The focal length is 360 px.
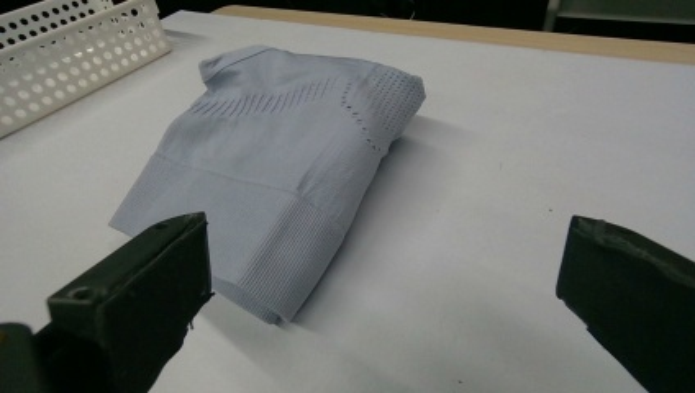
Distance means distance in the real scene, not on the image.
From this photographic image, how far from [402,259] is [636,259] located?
139mm

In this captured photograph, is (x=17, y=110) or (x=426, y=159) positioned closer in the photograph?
(x=426, y=159)

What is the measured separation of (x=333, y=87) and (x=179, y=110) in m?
0.220

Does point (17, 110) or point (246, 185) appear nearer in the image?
point (246, 185)

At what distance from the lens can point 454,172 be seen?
0.800 feet

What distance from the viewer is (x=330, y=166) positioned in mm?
193

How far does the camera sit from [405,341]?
0.561 feet

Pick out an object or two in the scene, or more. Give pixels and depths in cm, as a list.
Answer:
- garment (287, 172): 19.8 cm

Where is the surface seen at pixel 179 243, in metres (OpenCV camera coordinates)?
(-0.035, 0.010, 0.074)

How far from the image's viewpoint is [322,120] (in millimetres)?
217

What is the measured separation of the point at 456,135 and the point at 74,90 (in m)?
0.435

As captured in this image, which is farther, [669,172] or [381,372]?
[669,172]

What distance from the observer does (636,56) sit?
0.311 meters

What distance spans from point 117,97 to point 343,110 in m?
0.340

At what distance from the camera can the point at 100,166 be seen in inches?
12.51

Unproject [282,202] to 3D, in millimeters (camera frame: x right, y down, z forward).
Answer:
(-33, 2, 185)

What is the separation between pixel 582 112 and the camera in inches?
10.50

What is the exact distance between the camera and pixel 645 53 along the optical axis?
31.4 centimetres
